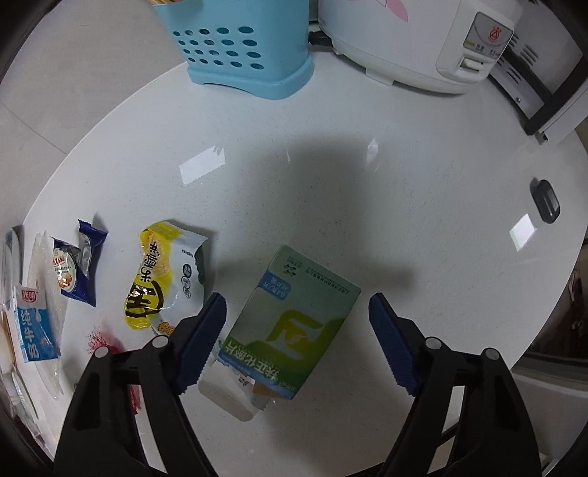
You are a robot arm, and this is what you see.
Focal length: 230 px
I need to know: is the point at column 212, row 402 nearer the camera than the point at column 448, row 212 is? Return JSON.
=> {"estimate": true}
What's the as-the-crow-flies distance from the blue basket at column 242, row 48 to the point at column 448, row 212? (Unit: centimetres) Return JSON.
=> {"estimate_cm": 23.2}
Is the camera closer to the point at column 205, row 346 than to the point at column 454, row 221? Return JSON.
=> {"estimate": true}
